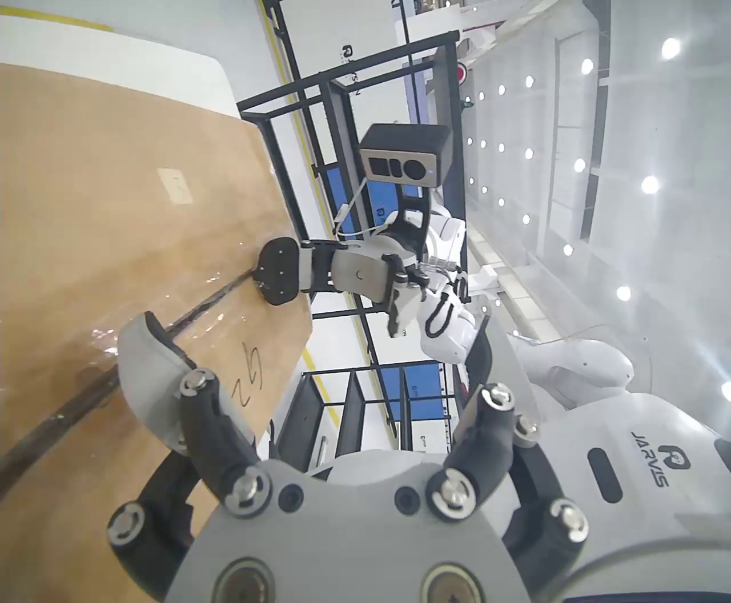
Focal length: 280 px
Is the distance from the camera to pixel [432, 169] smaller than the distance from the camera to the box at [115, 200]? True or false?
false
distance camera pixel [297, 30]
217.7 cm
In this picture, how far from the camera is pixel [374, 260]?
22.8 cm
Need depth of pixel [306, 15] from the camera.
211.5 cm
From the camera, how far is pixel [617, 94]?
328.1 cm
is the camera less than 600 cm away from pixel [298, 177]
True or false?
true
